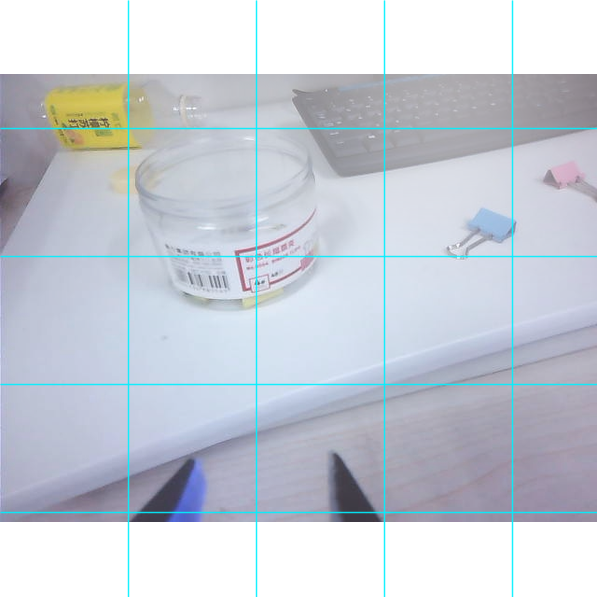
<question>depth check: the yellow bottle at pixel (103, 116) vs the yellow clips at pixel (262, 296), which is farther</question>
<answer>yellow bottle</answer>
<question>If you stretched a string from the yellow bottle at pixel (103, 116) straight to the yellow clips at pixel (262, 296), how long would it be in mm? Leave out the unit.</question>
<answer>304</answer>
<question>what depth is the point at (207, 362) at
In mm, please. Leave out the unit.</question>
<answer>215</answer>
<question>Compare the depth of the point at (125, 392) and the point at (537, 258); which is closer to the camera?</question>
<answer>point at (125, 392)</answer>
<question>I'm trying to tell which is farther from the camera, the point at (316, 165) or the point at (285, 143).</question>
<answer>point at (316, 165)</answer>
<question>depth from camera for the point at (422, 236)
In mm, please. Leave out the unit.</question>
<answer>282</answer>
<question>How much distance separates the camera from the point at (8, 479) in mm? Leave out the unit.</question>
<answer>175</answer>
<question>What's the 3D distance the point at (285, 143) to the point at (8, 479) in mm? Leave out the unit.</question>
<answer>216</answer>
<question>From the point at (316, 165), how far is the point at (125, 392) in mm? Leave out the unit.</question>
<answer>256</answer>
